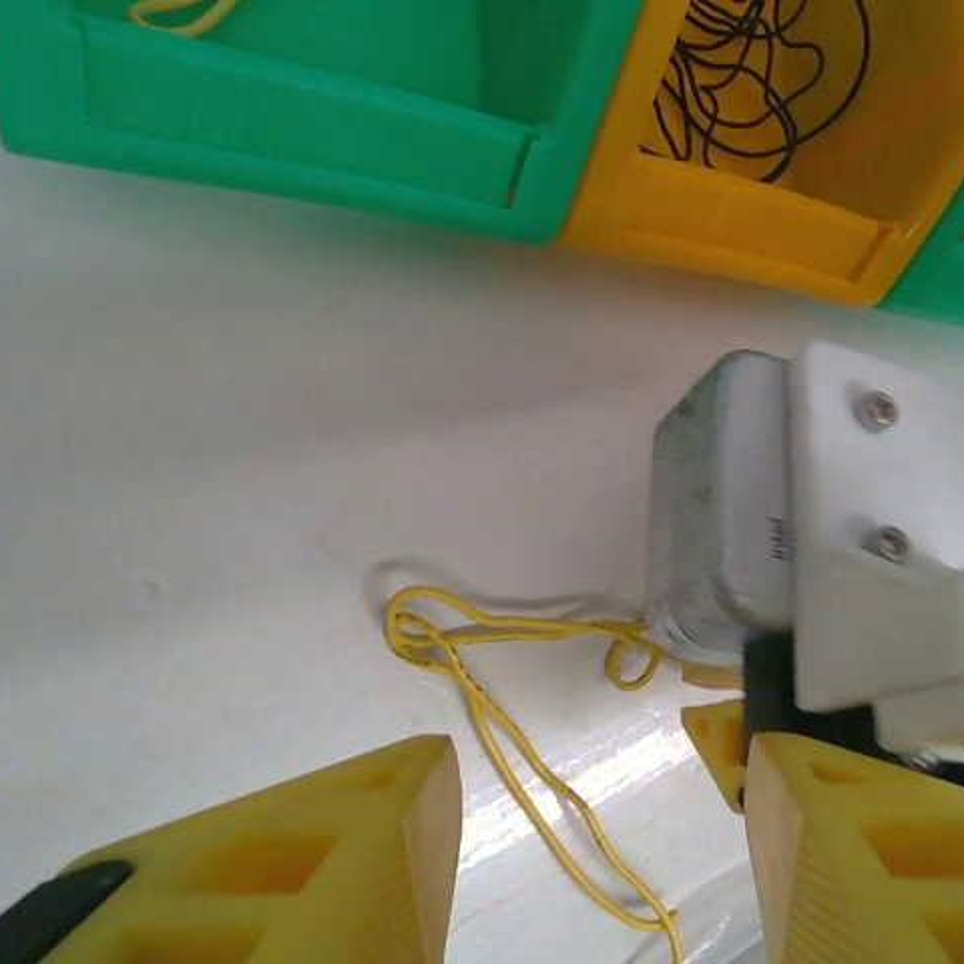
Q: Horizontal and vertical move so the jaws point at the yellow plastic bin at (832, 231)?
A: 7.1 cm right, then 3.6 cm up
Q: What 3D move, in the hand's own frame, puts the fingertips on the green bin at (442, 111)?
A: 3.6 cm left, then 7.0 cm up, then 12.8 cm forward
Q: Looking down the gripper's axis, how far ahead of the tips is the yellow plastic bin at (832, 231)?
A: 18.0 cm
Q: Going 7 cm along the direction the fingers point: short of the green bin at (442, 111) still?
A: Yes
